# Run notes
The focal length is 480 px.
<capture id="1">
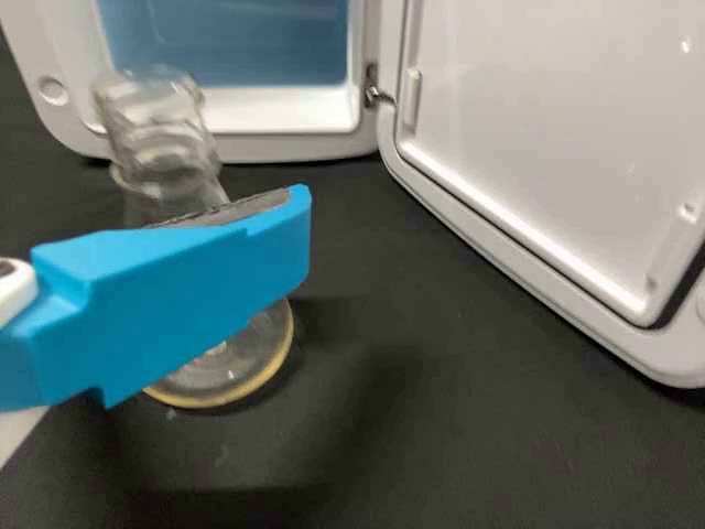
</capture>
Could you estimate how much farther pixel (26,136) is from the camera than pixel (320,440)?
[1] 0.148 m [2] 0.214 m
2
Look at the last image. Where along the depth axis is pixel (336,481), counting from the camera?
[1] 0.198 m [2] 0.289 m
1
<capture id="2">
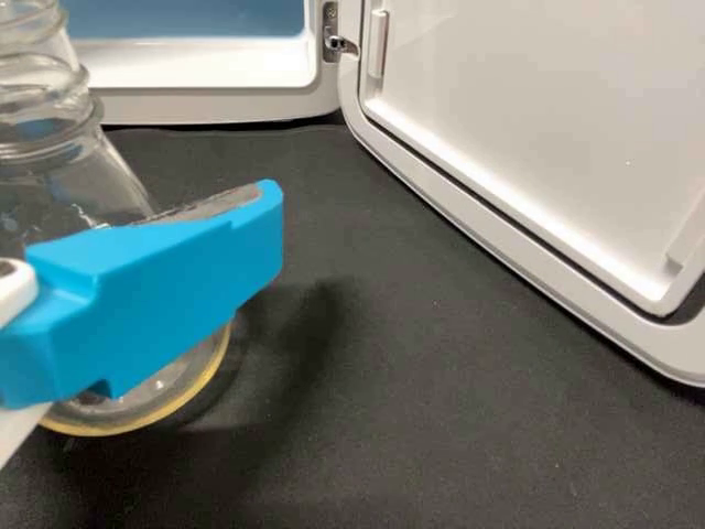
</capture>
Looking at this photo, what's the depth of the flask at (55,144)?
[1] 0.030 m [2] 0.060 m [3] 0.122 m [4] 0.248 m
3
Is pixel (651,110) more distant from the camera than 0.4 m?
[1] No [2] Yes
1
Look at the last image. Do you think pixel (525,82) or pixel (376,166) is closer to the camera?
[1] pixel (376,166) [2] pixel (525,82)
2
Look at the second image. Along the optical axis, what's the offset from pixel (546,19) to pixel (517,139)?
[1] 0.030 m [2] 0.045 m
1
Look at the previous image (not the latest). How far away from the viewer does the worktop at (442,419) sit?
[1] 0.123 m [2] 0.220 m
2
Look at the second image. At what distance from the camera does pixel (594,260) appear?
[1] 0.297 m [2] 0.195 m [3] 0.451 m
2
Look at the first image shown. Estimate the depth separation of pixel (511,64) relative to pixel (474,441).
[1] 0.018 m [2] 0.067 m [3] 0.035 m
3
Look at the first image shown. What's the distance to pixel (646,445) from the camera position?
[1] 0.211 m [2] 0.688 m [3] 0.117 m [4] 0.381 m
1
